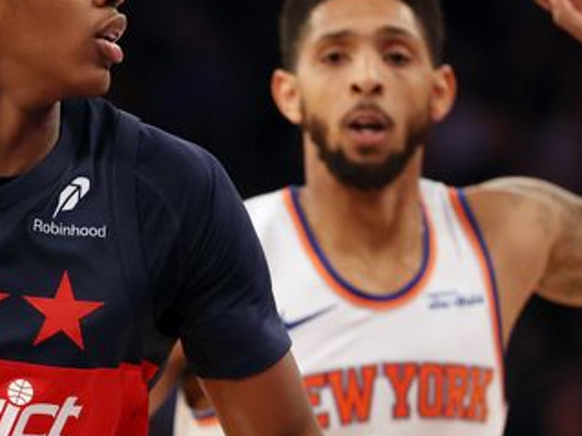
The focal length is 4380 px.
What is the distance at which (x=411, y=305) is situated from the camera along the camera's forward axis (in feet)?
36.4

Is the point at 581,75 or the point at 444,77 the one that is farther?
the point at 581,75

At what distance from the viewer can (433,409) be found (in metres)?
10.8

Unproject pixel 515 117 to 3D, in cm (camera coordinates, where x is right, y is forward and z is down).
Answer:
(126, 2460, -56)

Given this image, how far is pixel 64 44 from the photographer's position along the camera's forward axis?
8.24 m

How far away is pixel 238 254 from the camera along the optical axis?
28.1 feet

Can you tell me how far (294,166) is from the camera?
80.0 ft

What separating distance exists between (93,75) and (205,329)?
1.91 feet

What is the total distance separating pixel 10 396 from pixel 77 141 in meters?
0.70

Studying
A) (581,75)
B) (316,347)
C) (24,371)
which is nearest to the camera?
(24,371)

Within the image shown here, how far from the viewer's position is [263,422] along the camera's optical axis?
8624 millimetres

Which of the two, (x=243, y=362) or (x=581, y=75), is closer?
(x=243, y=362)

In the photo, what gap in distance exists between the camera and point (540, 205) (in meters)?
11.7

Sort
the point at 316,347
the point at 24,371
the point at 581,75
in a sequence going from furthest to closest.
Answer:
the point at 581,75 > the point at 316,347 > the point at 24,371

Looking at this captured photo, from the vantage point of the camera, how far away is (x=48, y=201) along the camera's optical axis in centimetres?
833

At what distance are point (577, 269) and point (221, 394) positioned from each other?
10.3 ft

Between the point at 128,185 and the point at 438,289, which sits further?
the point at 438,289

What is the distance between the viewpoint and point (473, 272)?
11252 mm

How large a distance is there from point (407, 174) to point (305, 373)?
80 centimetres

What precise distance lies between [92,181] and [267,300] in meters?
0.48

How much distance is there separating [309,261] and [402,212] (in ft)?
1.17

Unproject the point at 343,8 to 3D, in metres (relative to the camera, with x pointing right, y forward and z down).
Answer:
(0.14, 11.50, -0.55)

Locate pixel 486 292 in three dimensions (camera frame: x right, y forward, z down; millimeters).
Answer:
(499, 11229, 192)
